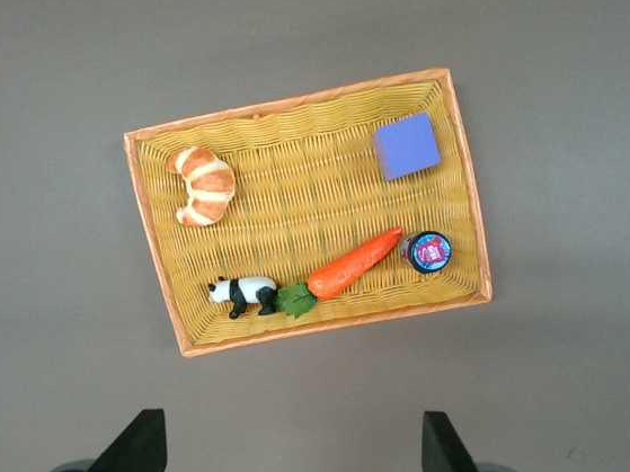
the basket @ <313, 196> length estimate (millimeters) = 402
